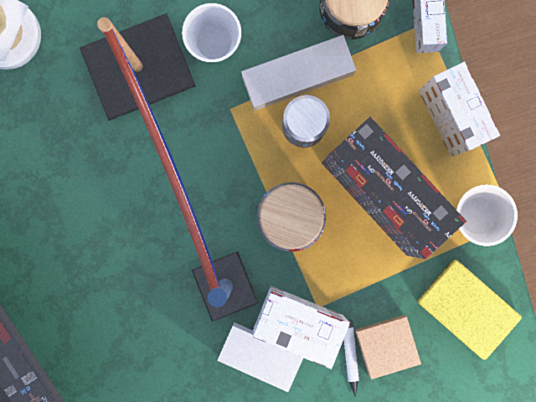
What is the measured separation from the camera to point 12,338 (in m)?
1.66

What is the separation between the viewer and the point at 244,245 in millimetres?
1862

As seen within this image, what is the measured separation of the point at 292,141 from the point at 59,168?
290 millimetres

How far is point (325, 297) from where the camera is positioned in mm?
1860

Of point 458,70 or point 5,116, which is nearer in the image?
point 458,70

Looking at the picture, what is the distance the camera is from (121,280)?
6.104ft

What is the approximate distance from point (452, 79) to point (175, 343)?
0.47 meters

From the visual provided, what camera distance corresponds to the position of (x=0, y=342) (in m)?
1.71

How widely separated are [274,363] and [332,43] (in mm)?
381

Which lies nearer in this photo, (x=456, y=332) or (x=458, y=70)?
(x=458, y=70)

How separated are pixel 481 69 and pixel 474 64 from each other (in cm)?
1.4

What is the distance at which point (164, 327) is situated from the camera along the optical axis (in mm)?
1860

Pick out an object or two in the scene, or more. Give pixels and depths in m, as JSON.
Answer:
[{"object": "cup", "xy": [211, 33], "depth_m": 1.862}, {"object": "jar", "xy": [291, 217], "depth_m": 1.736}]

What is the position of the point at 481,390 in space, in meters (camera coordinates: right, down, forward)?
(0.259, 0.230, 1.859)

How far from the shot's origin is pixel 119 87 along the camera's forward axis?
1850 mm

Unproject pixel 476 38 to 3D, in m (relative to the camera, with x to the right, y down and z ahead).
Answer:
(0.340, -0.263, 2.490)

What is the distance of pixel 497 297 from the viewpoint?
183.2 centimetres
